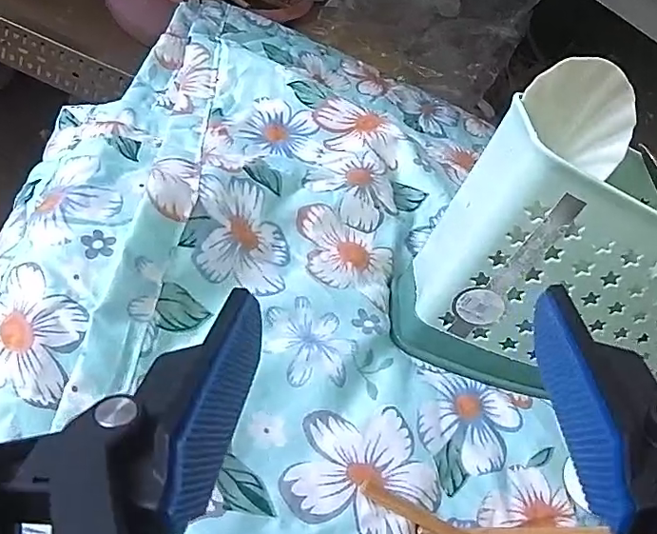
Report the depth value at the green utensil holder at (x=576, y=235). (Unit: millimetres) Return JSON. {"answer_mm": 251}
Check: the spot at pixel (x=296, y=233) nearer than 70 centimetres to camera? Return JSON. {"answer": true}
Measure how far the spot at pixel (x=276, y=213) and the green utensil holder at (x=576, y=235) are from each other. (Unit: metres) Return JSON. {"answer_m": 0.162}
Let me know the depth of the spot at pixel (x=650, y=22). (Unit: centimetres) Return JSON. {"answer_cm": 43.6}
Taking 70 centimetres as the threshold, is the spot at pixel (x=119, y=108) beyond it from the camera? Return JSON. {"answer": false}
